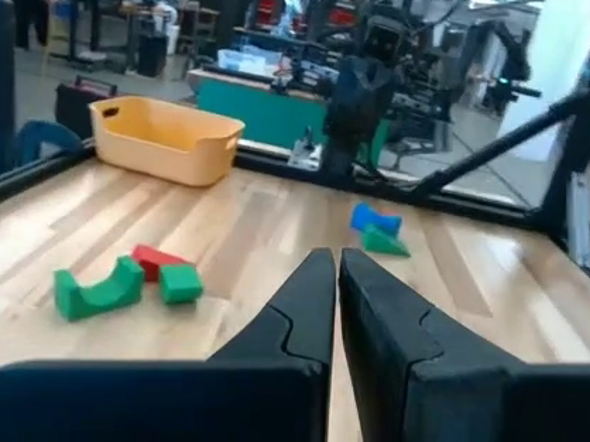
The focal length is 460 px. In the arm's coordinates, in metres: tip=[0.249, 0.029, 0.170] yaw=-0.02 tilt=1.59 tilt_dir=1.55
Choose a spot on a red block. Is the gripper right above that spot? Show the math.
Red block: pixel (148, 257)
Spot straight below the gripper: below the picture
Error right in the picture ≈ -0.120 m
Error up in the picture ≈ 0.276 m
Picture right, in the arm's axes = (cos(yaw), sin(yaw)) = (cos(-0.02), sin(-0.02)) = (1.000, -0.020)
Picture up, in the arm's axes = (-sin(yaw), cos(yaw)) = (0.020, 1.000)
Move = error right * picture right + error up * picture up = -0.120 * (1.000, -0.020) + 0.276 * (0.020, 1.000) = (-0.114, 0.278) m
Goal = tip + move = (0.249, 0.029) + (-0.114, 0.278) = (0.135, 0.307) m
Distance to move = sqrt((-0.114)^2 + 0.278^2) = 0.300 m
Lined up (within 0.02 m)? 0.300 >= 0.02, so no
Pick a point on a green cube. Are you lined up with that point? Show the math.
Green cube: pixel (179, 281)
Spot straight below the gripper: below the picture
Error right in the picture ≈ -0.084 m
Error up in the picture ≈ 0.243 m
Picture right, in the arm's axes = (cos(yaw), sin(yaw)) = (cos(-0.02), sin(-0.02)) = (1.000, -0.020)
Picture up, in the arm's axes = (-sin(yaw), cos(yaw)) = (0.020, 1.000)
Move = error right * picture right + error up * picture up = -0.084 * (1.000, -0.020) + 0.243 * (0.020, 1.000) = (-0.079, 0.245) m
Goal = tip + move = (0.249, 0.029) + (-0.079, 0.245) = (0.170, 0.274) m
Distance to move = sqrt((-0.079)^2 + 0.245^2) = 0.257 m
Lined up (within 0.02 m)? 0.257 >= 0.02, so no
